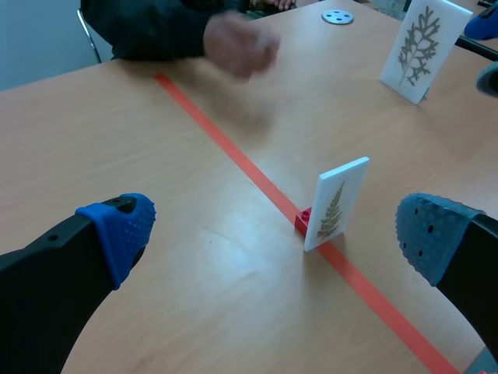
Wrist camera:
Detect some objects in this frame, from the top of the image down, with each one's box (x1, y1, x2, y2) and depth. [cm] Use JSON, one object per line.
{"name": "white card with leaf", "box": [380, 0, 472, 104], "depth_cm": 44.8}
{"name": "round metal disc", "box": [322, 9, 354, 25], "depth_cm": 68.9}
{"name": "red tape strip", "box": [155, 73, 458, 374], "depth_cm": 27.1}
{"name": "white card with leaf", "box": [304, 157, 370, 252], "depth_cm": 28.6}
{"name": "red toy brick", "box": [295, 207, 311, 236], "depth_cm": 33.6}

